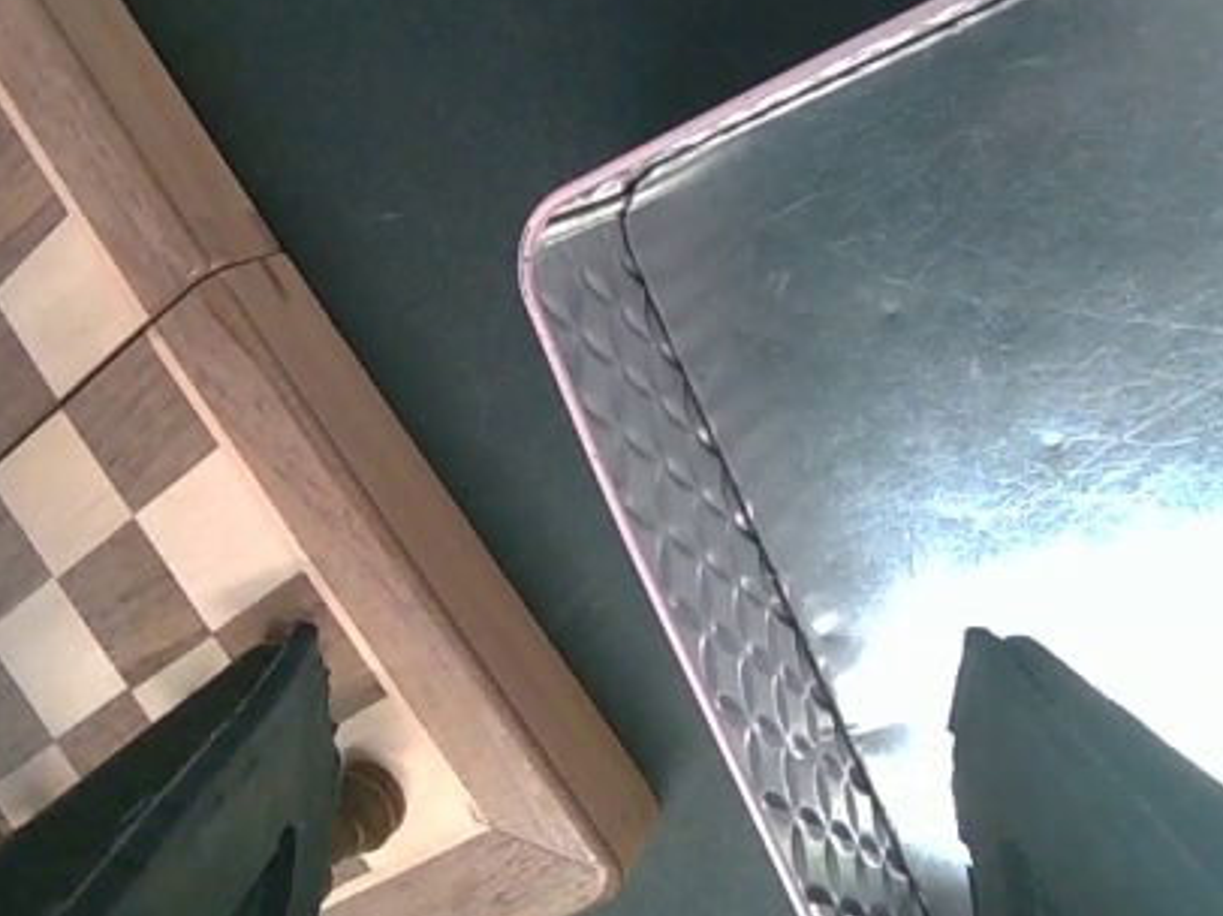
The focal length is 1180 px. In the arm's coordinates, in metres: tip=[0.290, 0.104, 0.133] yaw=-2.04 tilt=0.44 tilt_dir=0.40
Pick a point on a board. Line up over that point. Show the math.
Board: pixel (55, 441)
Going straight down, the gripper lands at: (873, 364)
Offset right in the picture ≈ -0.169 m
Offset up in the picture ≈ -0.025 m
Picture right, in the arm's axes = (cos(yaw), sin(yaw)) = (cos(-2.04), sin(-2.04)) = (-0.452, -0.892)
Picture up, in the arm's axes = (-sin(yaw), cos(yaw)) = (0.892, -0.452)
Move = offset right · picture right + offset up · picture up = -0.169 · (-0.452, -0.892) + (-0.025) · (0.892, -0.452) = (0.054, 0.162) m
Target = tip + move = (0.290, 0.104) + (0.054, 0.162) = (0.344, 0.266) m
Length of the move = √(0.054² + 0.162²) = 0.171 m
Already lined up (within 0.02 m)? 0.171 ≥ 0.02, so no
